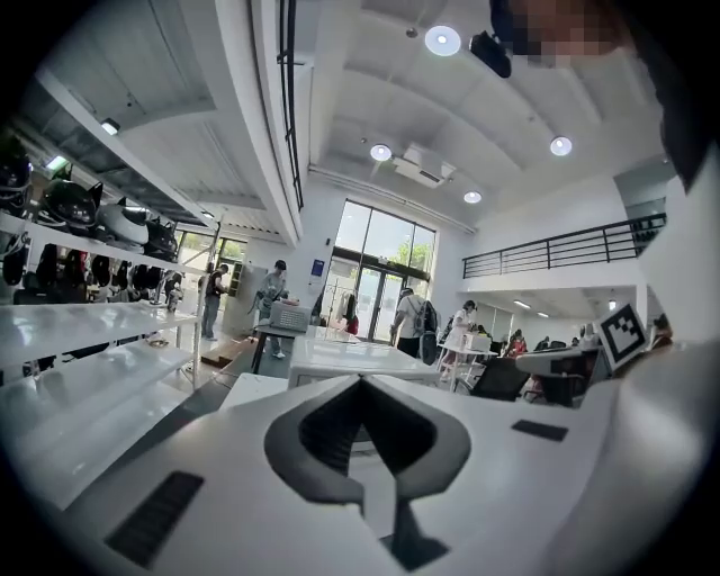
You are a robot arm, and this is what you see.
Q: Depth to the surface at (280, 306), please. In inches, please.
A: 68.6
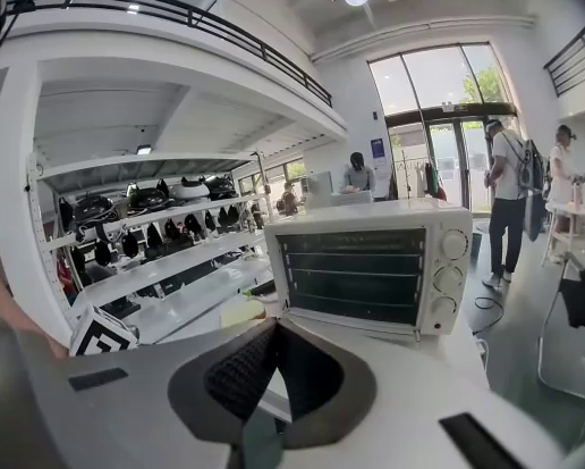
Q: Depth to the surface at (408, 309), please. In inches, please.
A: 12.6
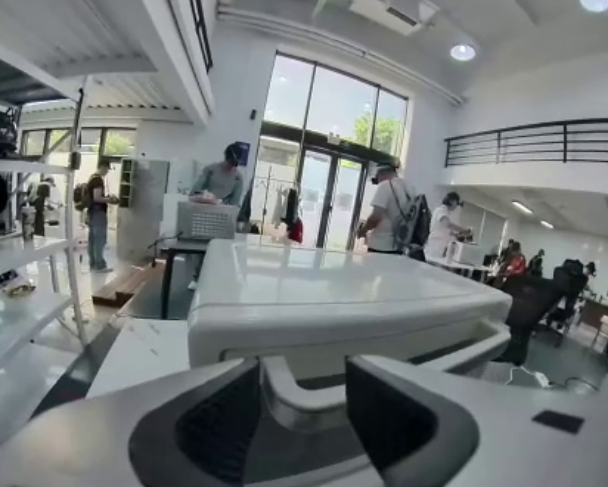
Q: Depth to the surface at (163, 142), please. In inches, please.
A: 145.1
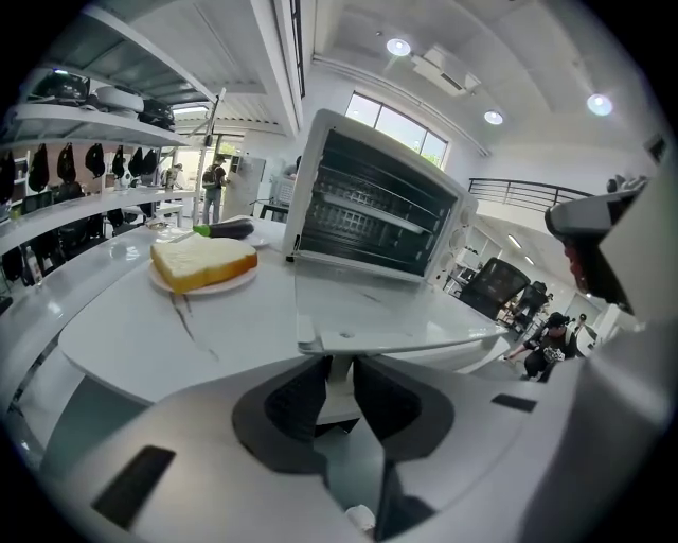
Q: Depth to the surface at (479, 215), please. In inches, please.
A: 158.6
